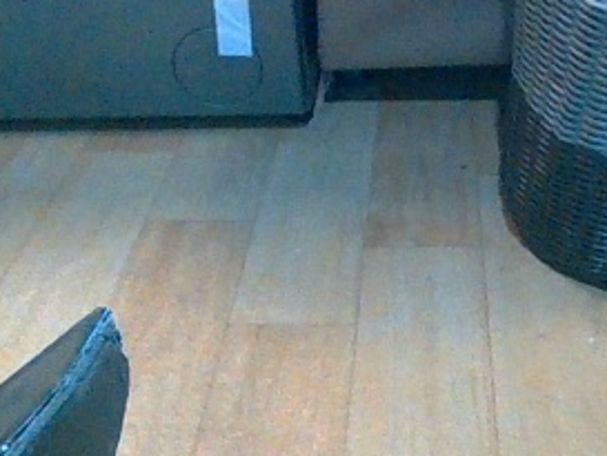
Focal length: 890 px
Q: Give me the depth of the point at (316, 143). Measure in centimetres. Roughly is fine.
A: About 114 centimetres from the camera.
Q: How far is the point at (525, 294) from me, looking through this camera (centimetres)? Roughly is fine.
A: The point at (525, 294) sits about 91 centimetres away.
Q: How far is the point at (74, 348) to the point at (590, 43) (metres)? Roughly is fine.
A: Around 0.74 metres, point to point.
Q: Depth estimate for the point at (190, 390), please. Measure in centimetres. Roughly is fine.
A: It's roughly 84 centimetres from the lens.
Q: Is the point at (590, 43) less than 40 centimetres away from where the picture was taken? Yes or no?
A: no
